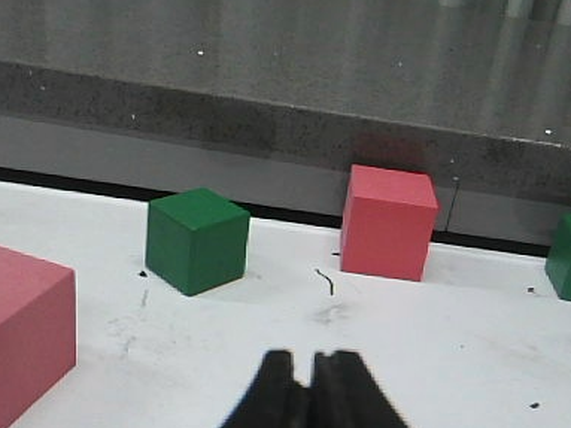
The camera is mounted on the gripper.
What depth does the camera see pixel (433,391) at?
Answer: Roughly 16.3 in.
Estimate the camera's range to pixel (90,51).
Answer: Roughly 24.0 in.
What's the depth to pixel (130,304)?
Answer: Roughly 17.9 in.
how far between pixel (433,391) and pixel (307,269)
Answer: Roughly 5.6 in.
